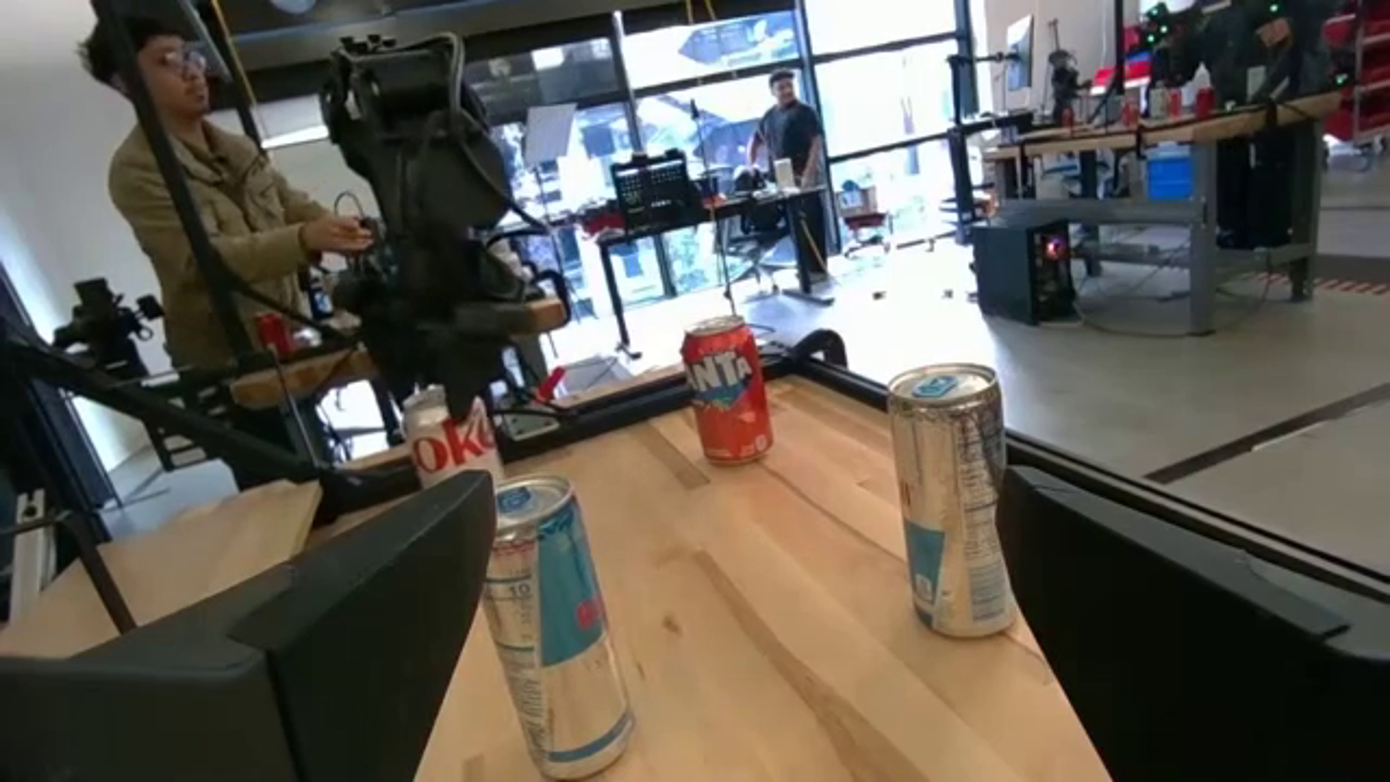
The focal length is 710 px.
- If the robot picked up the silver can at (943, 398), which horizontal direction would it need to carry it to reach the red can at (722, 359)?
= left
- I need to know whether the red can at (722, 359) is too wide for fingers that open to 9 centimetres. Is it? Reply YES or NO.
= NO
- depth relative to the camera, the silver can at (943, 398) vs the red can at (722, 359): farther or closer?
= closer
